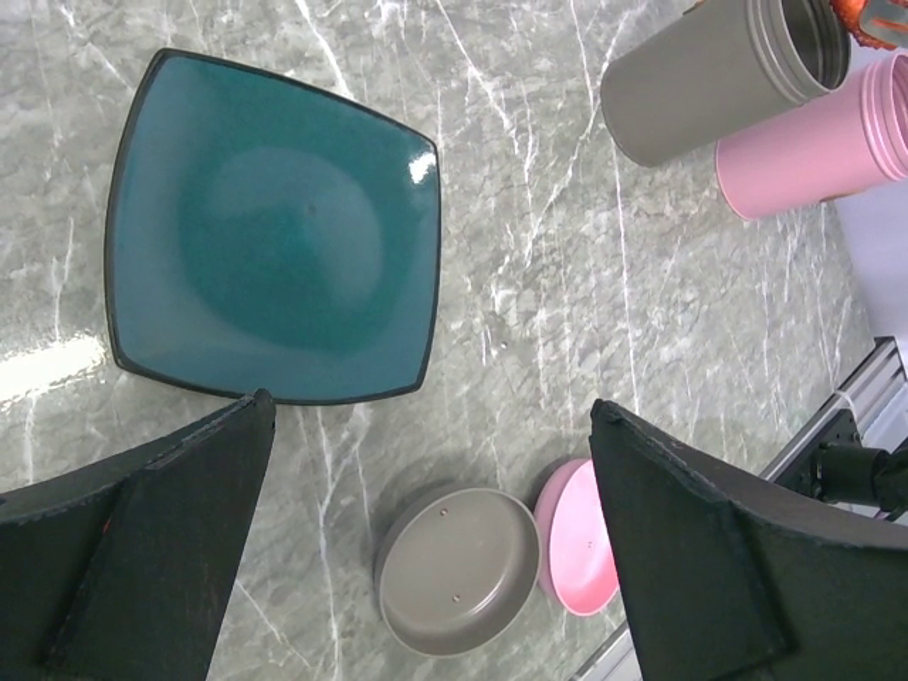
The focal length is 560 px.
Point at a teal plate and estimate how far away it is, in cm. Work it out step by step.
Position in the image: (273, 247)
Endpoints: (108, 207), (437, 262)
Apparent size = √((437 - 108)² + (262 - 207)²) = 334 px
Actual size ≈ 18.5 cm
Distance = focal length × actual size / apparent size = 560 × 18.5 / 334 = 31.0 cm
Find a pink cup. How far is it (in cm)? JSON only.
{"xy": [840, 145], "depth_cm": 48.7}
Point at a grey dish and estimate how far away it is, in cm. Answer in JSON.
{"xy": [458, 559], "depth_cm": 36.9}
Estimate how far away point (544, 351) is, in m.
0.434
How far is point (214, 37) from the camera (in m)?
0.321
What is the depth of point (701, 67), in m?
0.417
